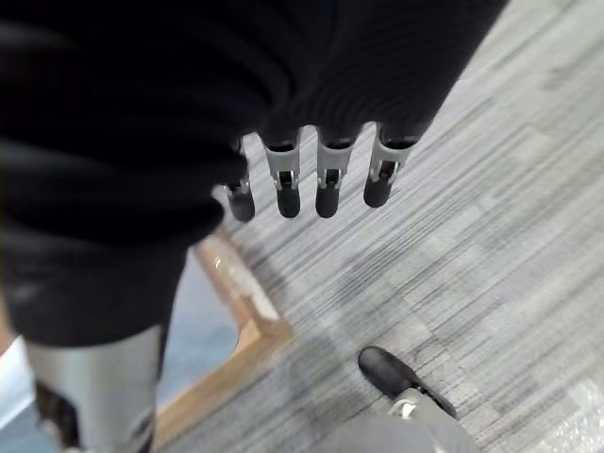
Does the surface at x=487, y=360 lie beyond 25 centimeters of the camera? Yes
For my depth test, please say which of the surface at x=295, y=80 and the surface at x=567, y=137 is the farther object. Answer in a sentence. I'd go with the surface at x=567, y=137.
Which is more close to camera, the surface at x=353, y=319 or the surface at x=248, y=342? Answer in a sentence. I'd say the surface at x=248, y=342.
